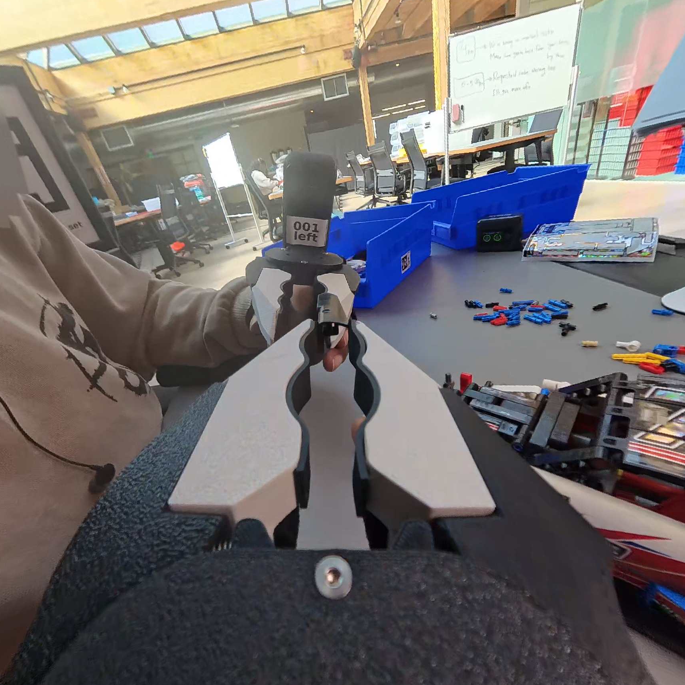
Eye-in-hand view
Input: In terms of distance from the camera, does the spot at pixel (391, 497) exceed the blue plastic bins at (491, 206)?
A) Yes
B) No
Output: B
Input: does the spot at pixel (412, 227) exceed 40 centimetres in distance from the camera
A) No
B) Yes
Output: B
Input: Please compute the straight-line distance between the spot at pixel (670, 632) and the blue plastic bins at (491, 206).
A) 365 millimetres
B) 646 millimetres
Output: B
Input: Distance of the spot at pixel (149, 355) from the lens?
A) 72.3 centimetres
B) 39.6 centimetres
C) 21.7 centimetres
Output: B
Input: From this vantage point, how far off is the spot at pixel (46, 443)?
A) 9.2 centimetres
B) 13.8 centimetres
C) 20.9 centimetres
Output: C
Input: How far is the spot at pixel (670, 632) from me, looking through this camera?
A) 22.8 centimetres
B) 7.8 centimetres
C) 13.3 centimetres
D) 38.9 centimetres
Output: C
